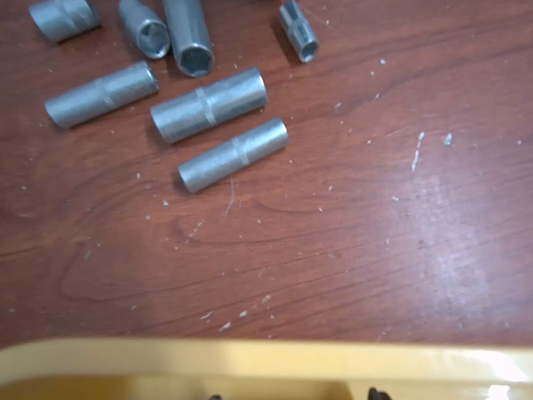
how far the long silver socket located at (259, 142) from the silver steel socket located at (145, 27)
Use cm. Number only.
7

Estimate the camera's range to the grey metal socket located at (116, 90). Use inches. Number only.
5

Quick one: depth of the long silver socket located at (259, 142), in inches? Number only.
5

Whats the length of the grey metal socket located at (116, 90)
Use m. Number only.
0.05

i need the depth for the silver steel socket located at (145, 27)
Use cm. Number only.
13

